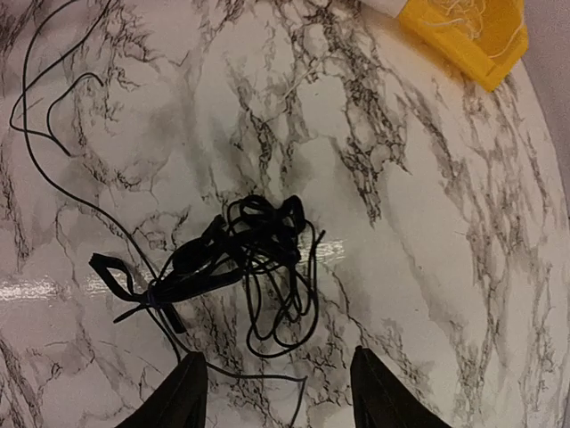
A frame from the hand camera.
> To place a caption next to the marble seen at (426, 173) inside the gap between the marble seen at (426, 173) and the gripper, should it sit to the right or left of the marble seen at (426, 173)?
Left.
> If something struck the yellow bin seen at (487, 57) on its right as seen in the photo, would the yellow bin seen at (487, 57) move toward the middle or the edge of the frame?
The middle.
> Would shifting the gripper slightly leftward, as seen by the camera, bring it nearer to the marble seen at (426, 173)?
No.
